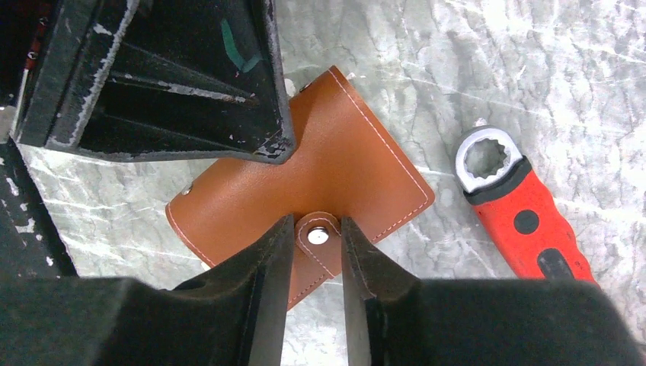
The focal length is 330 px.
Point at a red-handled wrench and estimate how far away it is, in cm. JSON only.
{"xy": [510, 198], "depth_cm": 16.2}
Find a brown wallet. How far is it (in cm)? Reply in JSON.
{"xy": [348, 175], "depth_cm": 14.6}
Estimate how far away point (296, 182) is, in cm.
14.6
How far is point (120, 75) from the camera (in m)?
0.079
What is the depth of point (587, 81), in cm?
15.9
